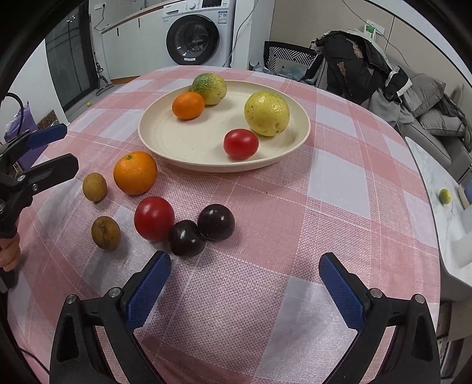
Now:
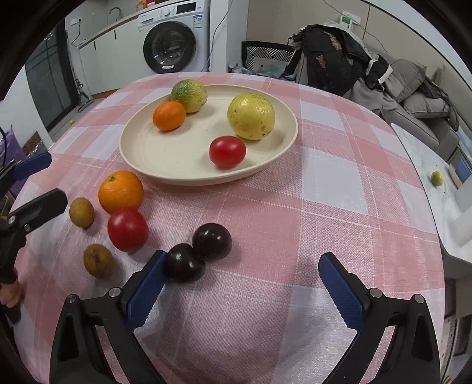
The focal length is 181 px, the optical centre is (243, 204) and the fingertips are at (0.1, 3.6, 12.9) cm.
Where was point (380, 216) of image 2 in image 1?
[382, 222]
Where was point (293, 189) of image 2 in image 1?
[300, 186]
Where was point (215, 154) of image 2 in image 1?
[229, 145]
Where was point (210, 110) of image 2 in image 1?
[228, 104]
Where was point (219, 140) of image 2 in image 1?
[234, 132]
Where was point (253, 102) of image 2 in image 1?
[269, 100]
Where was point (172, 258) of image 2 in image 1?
[176, 232]
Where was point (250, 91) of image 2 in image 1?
[268, 89]
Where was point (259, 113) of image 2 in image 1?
[274, 111]
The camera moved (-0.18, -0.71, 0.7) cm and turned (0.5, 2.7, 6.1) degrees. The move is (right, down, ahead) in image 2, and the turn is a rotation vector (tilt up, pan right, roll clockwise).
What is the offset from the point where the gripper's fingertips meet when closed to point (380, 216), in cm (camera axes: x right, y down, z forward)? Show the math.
Same point in image 1: (382, 222)
Lens distortion: too large to triangulate
Depth ≈ 14.5 cm
Right of the camera ≈ 14.0 cm
Down from the camera ≈ 1.2 cm
From the fingertips = (right, down, depth) − fingertips = (14.0, 1.2, 14.5) − (0.1, 3.6, 12.9) = (13.9, -2.4, 1.6) cm
Is that point where the fingertips would close? no
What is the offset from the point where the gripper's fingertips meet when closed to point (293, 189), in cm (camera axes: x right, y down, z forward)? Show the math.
Same point in image 1: (300, 186)
Lens distortion: small
Without the rotation = (300, 186) rotated by (-0.5, -2.7, -6.1) degrees = (289, 182)
Disparity in y = 182 − 189 = -7 px, too small to triangulate
Depth ≈ 15.3 cm
Right of the camera ≈ 4.4 cm
Down from the camera ≈ -1.3 cm
From the fingertips = (right, down, depth) − fingertips = (4.4, -1.3, 15.3) − (0.1, 3.6, 12.9) = (4.3, -4.9, 2.4) cm
Is that point where the fingertips would close? no
